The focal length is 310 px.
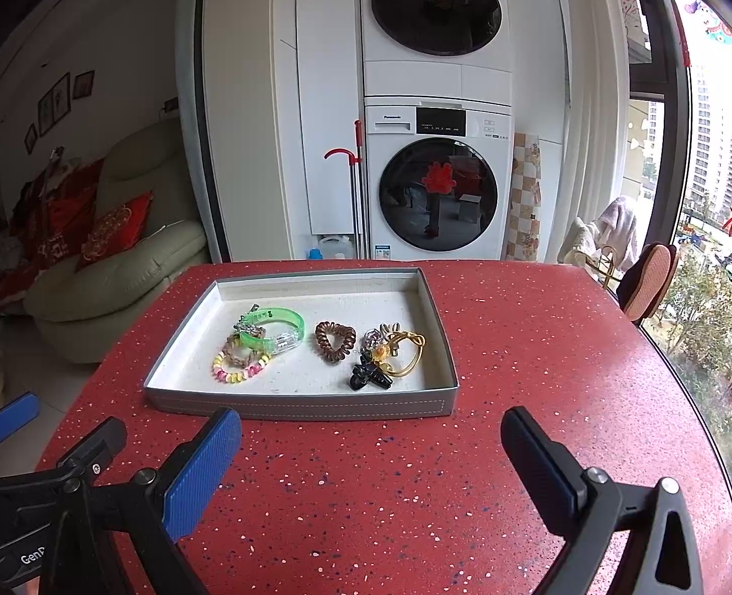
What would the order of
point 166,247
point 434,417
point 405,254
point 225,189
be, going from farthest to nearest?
1. point 405,254
2. point 225,189
3. point 166,247
4. point 434,417

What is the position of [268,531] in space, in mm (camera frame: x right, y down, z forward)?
(-70, 161, 162)

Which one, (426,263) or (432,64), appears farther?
(432,64)

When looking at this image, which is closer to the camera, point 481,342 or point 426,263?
point 481,342

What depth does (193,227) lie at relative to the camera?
3.412 feet

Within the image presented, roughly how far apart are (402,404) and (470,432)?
0.211 ft

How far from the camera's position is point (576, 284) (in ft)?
1.41

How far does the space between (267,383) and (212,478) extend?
214mm

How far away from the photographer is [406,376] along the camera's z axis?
28.6 cm

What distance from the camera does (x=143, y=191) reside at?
1.19 meters

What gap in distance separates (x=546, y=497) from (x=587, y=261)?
3.007ft

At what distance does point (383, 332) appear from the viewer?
34.1 cm

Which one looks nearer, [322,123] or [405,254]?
[322,123]

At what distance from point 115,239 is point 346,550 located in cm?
145.0

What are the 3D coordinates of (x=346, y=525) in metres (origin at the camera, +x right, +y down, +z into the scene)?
(-0.014, 0.154, 0.168)

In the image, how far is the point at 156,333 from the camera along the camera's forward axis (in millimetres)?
371

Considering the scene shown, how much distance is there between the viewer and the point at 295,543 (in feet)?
0.51

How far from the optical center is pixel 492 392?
265 mm

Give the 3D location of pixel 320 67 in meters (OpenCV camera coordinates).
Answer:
(-0.183, -0.936, 0.985)

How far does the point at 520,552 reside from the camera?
0.14 metres

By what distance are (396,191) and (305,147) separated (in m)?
0.43

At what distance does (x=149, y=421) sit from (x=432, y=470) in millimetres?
276

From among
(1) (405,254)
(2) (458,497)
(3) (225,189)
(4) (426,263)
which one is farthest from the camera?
(1) (405,254)
